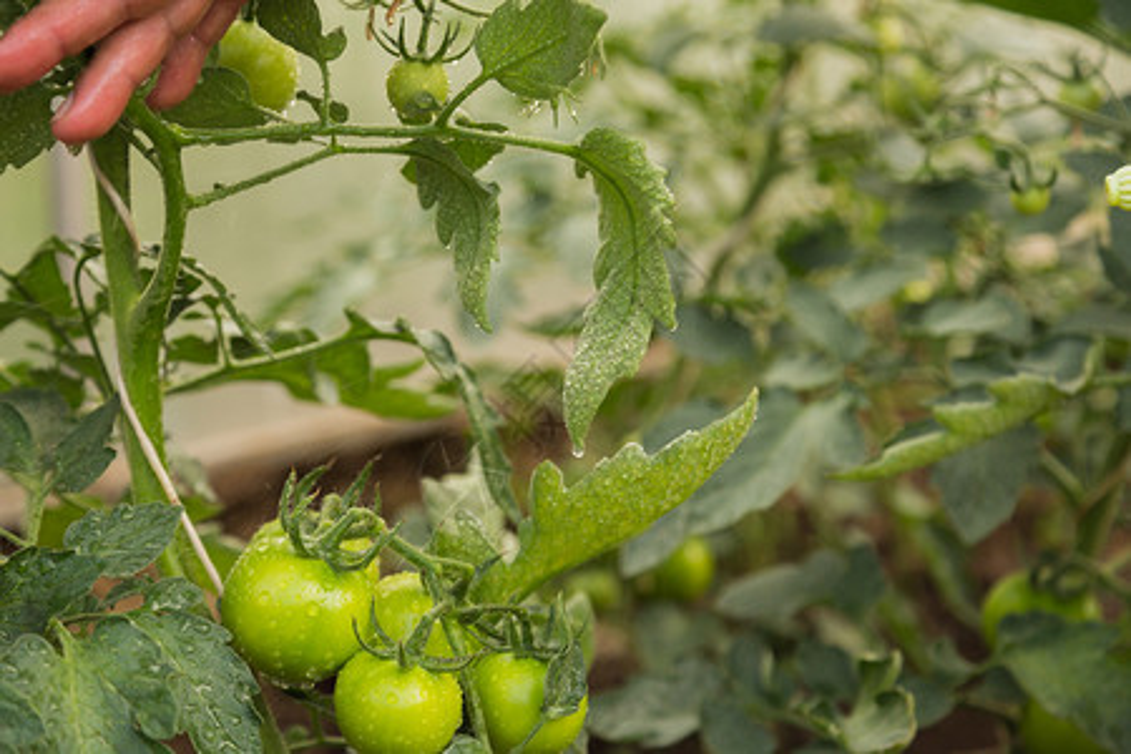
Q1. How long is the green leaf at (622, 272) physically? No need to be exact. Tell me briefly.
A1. Around 10 centimetres long.

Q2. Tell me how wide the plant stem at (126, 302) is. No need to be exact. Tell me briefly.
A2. Looks like 1 centimetre.

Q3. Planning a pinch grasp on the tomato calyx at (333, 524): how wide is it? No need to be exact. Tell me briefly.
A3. Looks like 4 centimetres.

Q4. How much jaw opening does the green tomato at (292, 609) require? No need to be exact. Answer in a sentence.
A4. It measures about 5 centimetres.

